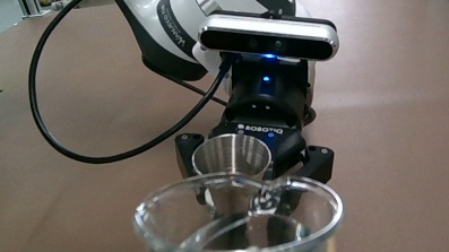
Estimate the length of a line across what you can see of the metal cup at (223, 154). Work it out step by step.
Physical size ≈ 4.4 cm
Edge pixels: (194, 153), (270, 157)
Size in the image = √((270 − 194)² + (157 − 153)²) = 76 px
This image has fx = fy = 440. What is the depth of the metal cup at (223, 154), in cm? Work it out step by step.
Distance from the camera = focal length × physical size ÷ size in the image = 440 × 4.4 ÷ 76 = 25.5 cm
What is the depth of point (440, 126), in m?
0.53
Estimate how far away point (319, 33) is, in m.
0.29
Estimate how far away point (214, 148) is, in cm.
24.8
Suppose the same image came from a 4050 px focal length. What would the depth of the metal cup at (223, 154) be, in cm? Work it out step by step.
Distance from the camera = focal length × physical size ÷ size in the image = 4050 × 4.4 ÷ 76 = 234.5 cm
